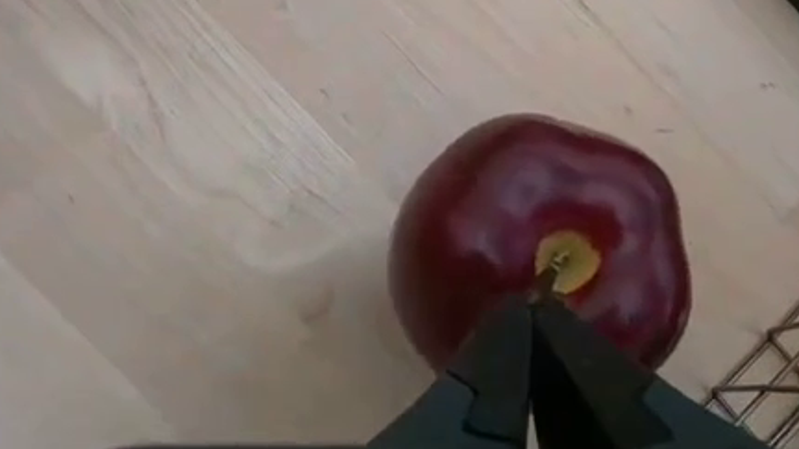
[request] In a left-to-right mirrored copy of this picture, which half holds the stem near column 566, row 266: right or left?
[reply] Left
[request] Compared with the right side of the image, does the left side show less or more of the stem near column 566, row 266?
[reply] Less
